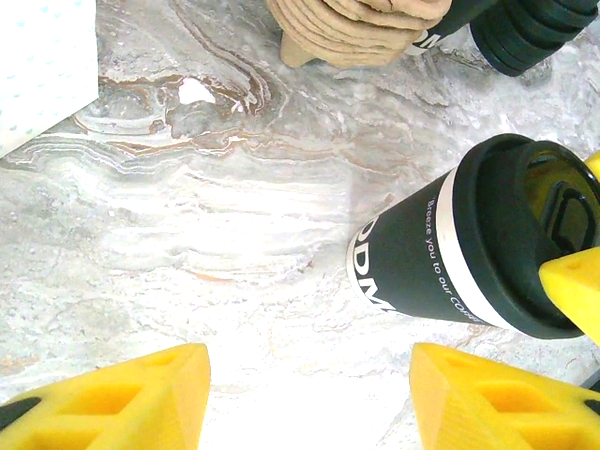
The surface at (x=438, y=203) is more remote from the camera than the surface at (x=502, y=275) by 2.3 cm.
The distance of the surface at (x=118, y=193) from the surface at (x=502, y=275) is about 18.3 cm.
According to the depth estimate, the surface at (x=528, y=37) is 34.5 cm from the camera.
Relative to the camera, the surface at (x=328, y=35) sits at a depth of 20.4 cm.
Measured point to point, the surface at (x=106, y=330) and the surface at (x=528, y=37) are 41.8 cm apart.
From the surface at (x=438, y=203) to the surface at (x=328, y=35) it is 11.6 cm.
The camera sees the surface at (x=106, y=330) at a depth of 17.5 cm.
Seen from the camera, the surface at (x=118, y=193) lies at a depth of 19.2 cm.
